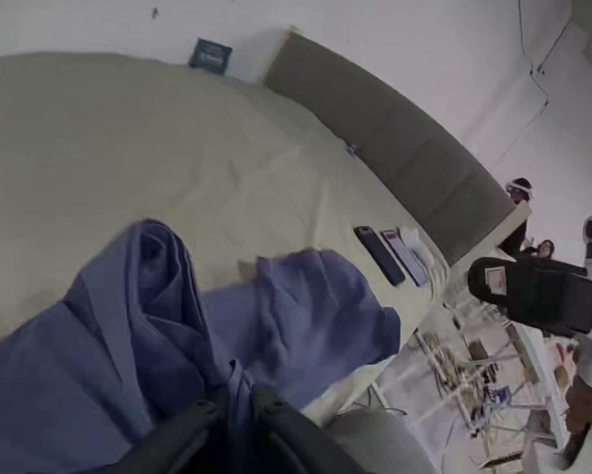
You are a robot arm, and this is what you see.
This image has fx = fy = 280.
pixel (114, 123) depth: 388 mm
camera-to-pixel (466, 392) distance: 1366 mm
greater camera distance (pixel (32, 89), pixel (51, 82)): Pixel (51, 82)
pixel (344, 104) ↔ pixel (114, 123) distance: 800 mm
range to pixel (344, 104): 953 mm
pixel (363, 147) to pixel (32, 89) straight line: 947 mm
pixel (363, 147) depth value: 921 mm
pixel (466, 392) to pixel (51, 82) dist: 2302 mm
